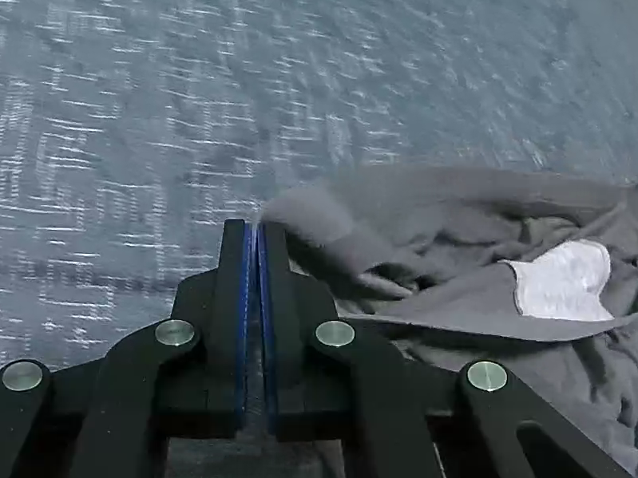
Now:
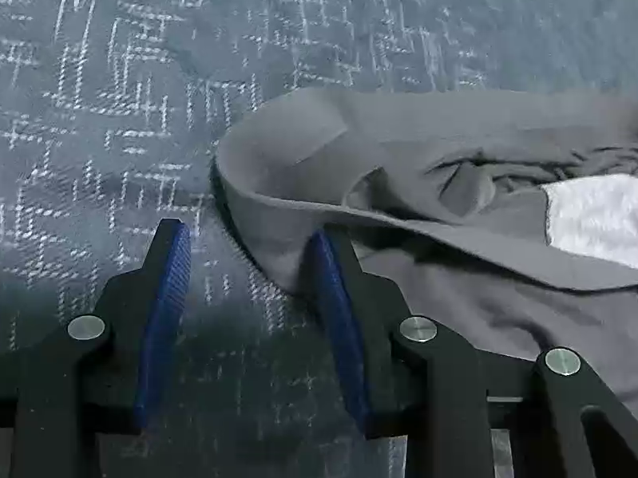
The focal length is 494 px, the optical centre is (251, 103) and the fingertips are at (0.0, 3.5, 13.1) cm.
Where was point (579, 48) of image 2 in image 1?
[517, 108]
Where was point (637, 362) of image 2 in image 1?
[565, 407]
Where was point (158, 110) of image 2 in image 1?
[76, 210]
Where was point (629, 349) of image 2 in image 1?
[560, 398]
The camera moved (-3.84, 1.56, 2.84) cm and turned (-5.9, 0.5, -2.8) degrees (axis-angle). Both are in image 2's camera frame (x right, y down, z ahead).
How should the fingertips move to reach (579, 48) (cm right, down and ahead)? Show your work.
In image 1: (517, 108)
Lens distortion: too large to triangulate
Estimated depth: about 27.0 cm
Right of the camera: about 21.4 cm
Down from the camera: about -3.6 cm
Offset = (right, down, depth) - fingertips = (21.4, -3.6, 27.0) - (0.0, 3.5, 13.1) = (21.4, -7.1, 13.9) cm
Is that point where the fingertips would close? no
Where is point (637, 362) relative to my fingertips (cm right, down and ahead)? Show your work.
In image 1: (565, 407)
Lens distortion: too large to triangulate
Estimated depth: about 14.4 cm
Right of the camera: about 17.0 cm
Down from the camera: about 11.4 cm
Offset = (right, down, depth) - fingertips = (17.0, 11.4, 14.4) - (0.0, 3.5, 13.1) = (17.0, 7.9, 1.3) cm
Is that point where the fingertips would close? no
